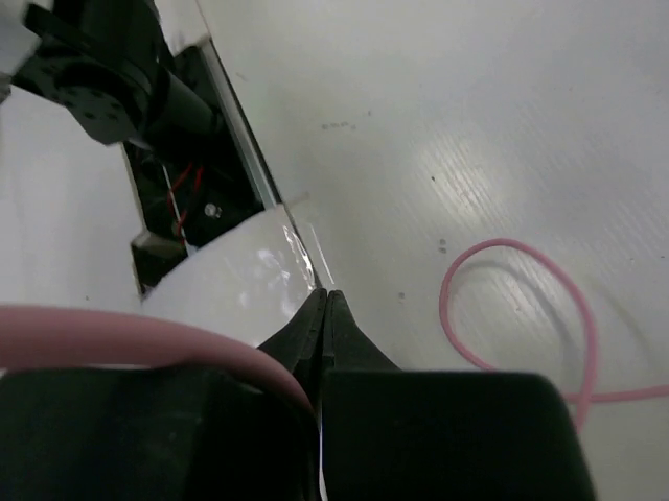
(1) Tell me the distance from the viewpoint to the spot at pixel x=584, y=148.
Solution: 9.4 inches.
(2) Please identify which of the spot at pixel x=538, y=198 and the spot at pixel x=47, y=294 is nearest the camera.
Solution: The spot at pixel x=538, y=198.
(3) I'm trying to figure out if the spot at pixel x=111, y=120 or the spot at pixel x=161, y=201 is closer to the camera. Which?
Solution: The spot at pixel x=111, y=120.
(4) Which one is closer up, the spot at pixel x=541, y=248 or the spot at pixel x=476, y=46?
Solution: The spot at pixel x=541, y=248.
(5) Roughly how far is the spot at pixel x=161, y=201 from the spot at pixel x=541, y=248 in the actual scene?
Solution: 11.9 inches.
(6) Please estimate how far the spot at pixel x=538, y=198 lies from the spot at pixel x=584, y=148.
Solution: 1.5 inches.
